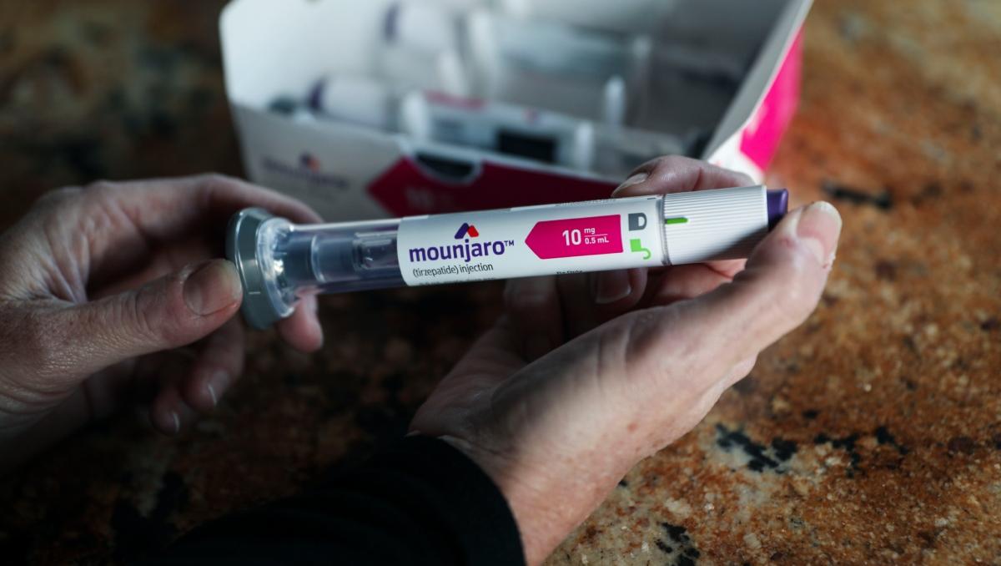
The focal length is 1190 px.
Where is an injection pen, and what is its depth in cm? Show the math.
Pixel: (490, 245)
Edges: (238, 265), (782, 214)
Size in the image = √((782 − 238)² + (265 − 214)²) = 546 px
True size ≈ 14.2 cm
Depth = focal length × true size ÷ size in the image = 1190 × 14.2 ÷ 546 = 30.9 cm
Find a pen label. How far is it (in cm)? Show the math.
Pixel: (530, 240)
Edges: (396, 252), (661, 229)
Size in the image = √((661 − 396)² + (252 − 229)²) = 266 px
True size ≈ 6.8 cm
Depth = focal length × true size ÷ size in the image = 1190 × 6.8 ÷ 266 = 30.4 cm
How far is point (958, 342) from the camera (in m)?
0.36
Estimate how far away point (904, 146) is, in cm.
43.0
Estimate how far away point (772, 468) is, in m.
0.33
